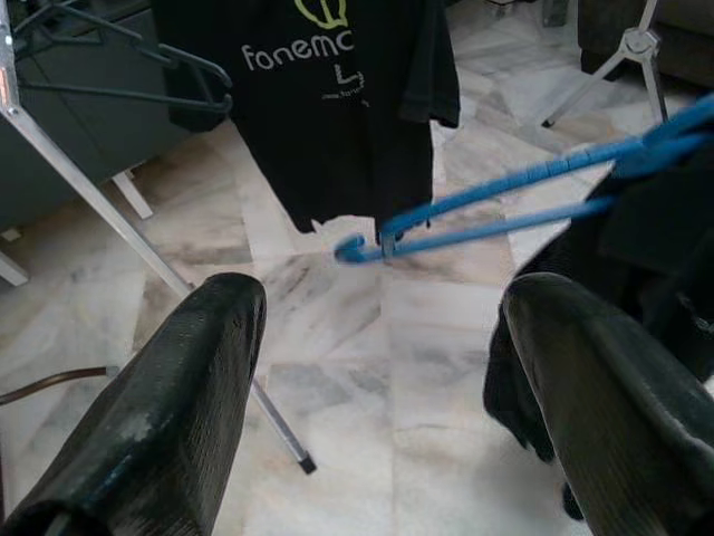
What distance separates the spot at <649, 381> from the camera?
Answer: 6.2 centimeters
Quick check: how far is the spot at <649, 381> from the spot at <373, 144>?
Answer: 64.3 centimeters
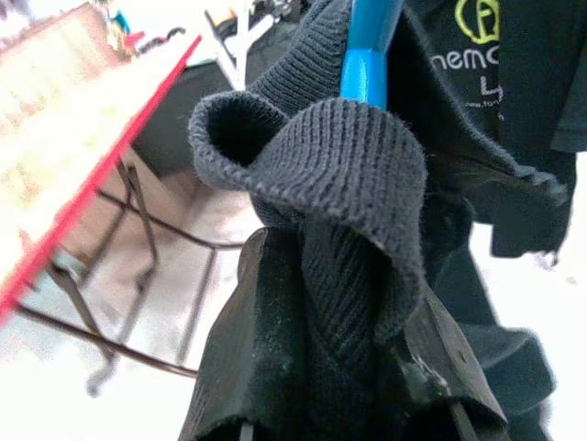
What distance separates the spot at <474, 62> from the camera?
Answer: 51.8 centimeters
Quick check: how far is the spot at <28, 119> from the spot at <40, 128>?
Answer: 24.5 centimeters
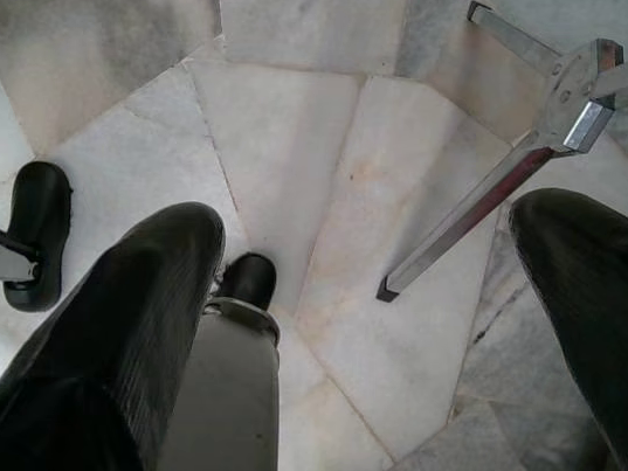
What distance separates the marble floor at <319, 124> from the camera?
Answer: 63.9 centimeters
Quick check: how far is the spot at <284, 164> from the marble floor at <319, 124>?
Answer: 7.2 centimeters
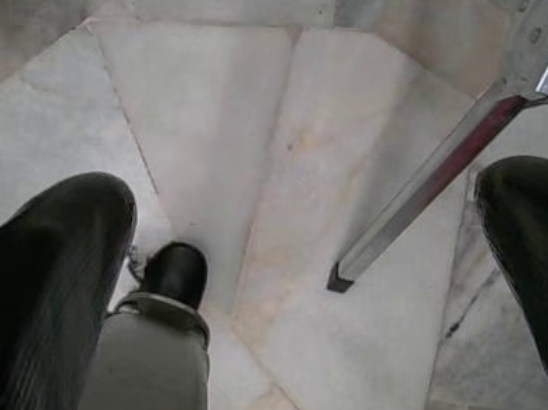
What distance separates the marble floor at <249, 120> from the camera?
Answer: 64.8 centimeters
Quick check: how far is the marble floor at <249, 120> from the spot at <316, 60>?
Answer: 10.4 centimeters
